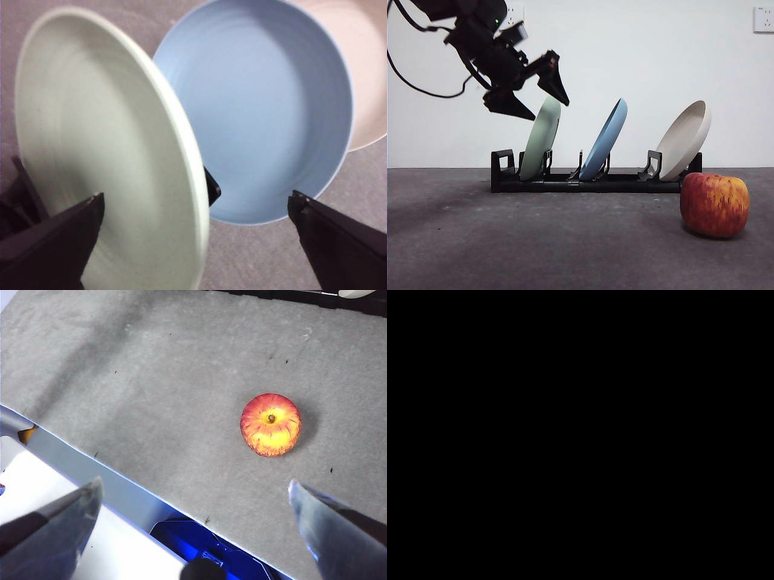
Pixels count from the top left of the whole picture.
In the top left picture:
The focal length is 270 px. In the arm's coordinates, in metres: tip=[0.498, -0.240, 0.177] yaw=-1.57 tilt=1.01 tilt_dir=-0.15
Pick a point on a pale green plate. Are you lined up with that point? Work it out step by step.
Pale green plate: at (91, 145)
Spot straight below the gripper: (197, 200)
Offset right in the image: about -0.066 m
Offset up in the image: about 0.061 m
Image right, in the arm's axes = (cos(yaw), sin(yaw)) = (cos(-1.57), sin(-1.57)) = (0.001, -1.000)
Image up, in the arm's axes = (-sin(yaw), cos(yaw)) = (1.000, 0.001)
Move = offset right * image right + offset up * image up = -0.066 * (0.001, -1.000) + 0.061 * (1.000, 0.001) = (0.061, 0.066) m
New position = tip + move = (0.498, -0.240) + (0.061, 0.066) = (0.559, -0.174) m
Distance to move = sqrt(0.061^2 + 0.066^2) = 0.090 m
Lined up (within 0.02 m)? 0.090 >= 0.02, so no
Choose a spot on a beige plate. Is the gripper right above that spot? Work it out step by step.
Beige plate: at (363, 60)
Spot straight below the gripper: (197, 200)
Offset right in the image: about 0.206 m
Offset up in the image: about 0.214 m
Image right, in the arm's axes = (cos(yaw), sin(yaw)) = (cos(-1.57), sin(-1.57)) = (0.001, -1.000)
Image up, in the arm's axes = (-sin(yaw), cos(yaw)) = (1.000, 0.001)
Move = offset right * image right + offset up * image up = 0.206 * (0.001, -1.000) + 0.214 * (1.000, 0.001) = (0.214, -0.206) m
New position = tip + move = (0.498, -0.240) + (0.214, -0.206) = (0.712, -0.446) m
Distance to move = sqrt(0.214^2 + (-0.206)^2) = 0.297 m
Lined up (within 0.02 m)? 0.297 >= 0.02, so no
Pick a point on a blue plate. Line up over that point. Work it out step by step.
Blue plate: at (272, 109)
Spot straight below the gripper: (197, 200)
Offset right in the image: about 0.075 m
Offset up in the image: about 0.112 m
Image right, in the arm's axes = (cos(yaw), sin(yaw)) = (cos(-1.57), sin(-1.57)) = (0.001, -1.000)
Image up, in the arm's axes = (-sin(yaw), cos(yaw)) = (1.000, 0.001)
Move = offset right * image right + offset up * image up = 0.075 * (0.001, -1.000) + 0.112 * (1.000, 0.001) = (0.112, -0.075) m
New position = tip + move = (0.498, -0.240) + (0.112, -0.075) = (0.610, -0.315) m
Distance to move = sqrt(0.112^2 + (-0.075)^2) = 0.135 m
Lined up already (within 0.02 m)? 0.135 >= 0.02, so no
